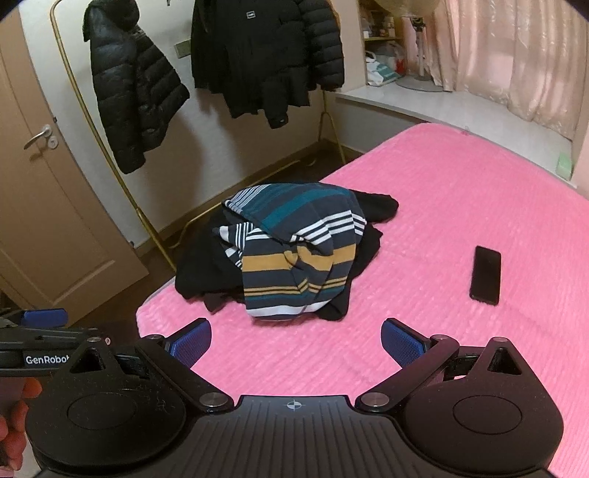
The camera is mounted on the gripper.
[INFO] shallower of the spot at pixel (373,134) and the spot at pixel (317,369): spot at pixel (317,369)
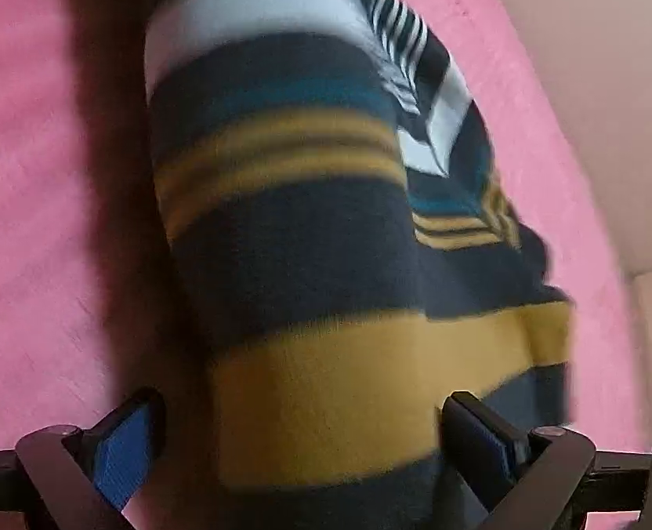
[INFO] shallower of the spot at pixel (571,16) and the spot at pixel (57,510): spot at pixel (57,510)
